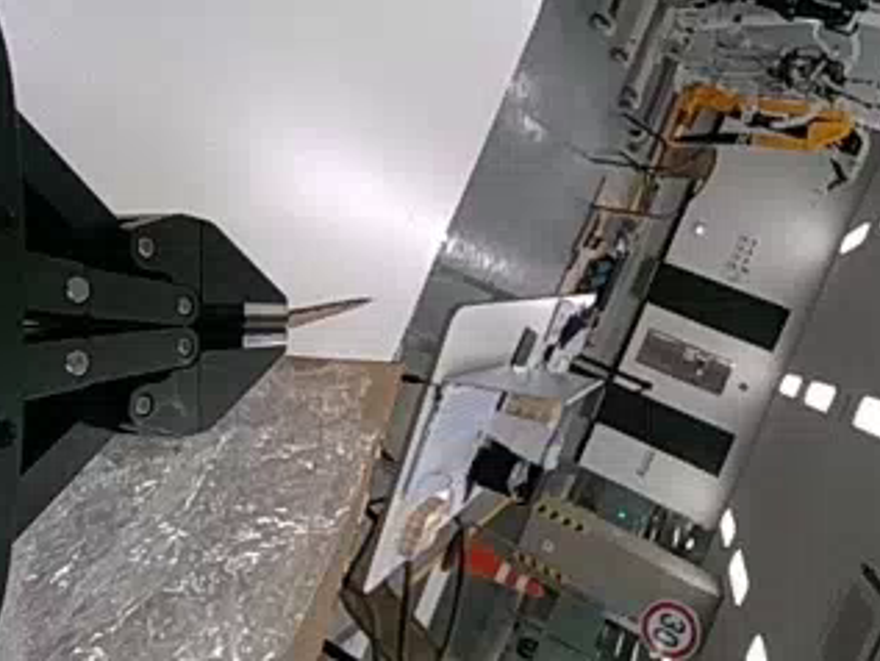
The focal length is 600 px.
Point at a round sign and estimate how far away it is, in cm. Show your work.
Pixel: (659, 626)
Endpoints: (642, 630), (698, 630)
Apparent size = 698 - 642 = 56 px
Real size ≈ 42.0 cm
Depth = focal length · real size / apparent size = 600 · 42.0 / 56 = 450.0 cm
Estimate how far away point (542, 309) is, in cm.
154.1
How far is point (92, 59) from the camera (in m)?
0.277
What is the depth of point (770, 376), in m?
10.094
